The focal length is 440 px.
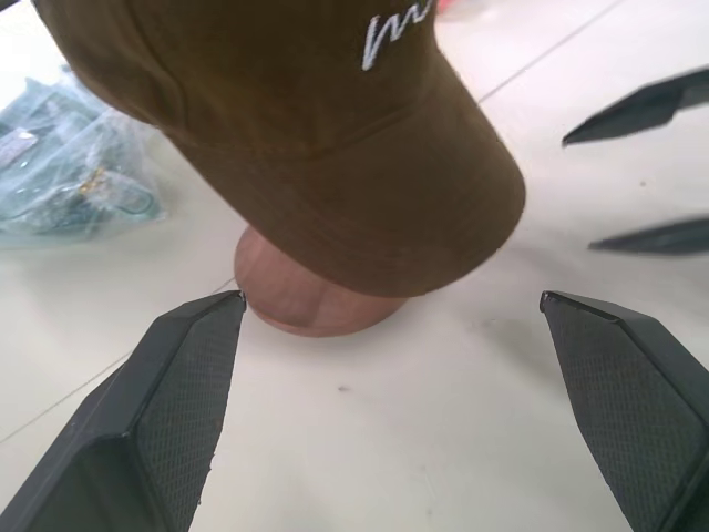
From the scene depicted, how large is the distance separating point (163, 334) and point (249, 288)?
0.217 meters

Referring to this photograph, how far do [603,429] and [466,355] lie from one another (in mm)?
166

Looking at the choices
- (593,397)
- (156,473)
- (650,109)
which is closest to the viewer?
(156,473)

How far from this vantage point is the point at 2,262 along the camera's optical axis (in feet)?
1.171

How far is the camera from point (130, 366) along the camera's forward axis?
0.065 meters

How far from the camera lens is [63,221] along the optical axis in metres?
0.346

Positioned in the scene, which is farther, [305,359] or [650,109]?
[305,359]

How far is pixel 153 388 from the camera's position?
0.199 ft

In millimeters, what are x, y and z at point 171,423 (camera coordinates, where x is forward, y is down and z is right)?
(64, 23, -27)

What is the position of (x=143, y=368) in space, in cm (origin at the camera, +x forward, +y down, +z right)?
(6.4, 1.5, -3.1)

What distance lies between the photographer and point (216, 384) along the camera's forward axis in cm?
8.1

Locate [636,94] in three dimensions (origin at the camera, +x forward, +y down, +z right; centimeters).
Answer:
(20.6, -8.4, 13.5)

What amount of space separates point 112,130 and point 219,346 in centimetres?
35.2

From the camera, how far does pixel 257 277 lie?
291 mm

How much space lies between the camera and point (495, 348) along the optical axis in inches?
9.48

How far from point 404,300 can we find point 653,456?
0.677ft

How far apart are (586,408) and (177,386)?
74mm

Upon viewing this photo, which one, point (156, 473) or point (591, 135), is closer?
point (156, 473)

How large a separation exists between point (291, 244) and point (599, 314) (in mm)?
126

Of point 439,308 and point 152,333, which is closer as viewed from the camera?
point 152,333

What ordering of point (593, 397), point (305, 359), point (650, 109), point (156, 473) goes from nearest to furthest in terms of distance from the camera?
point (156, 473), point (593, 397), point (650, 109), point (305, 359)

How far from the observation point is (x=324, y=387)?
0.801ft

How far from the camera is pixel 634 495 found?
6.9 cm
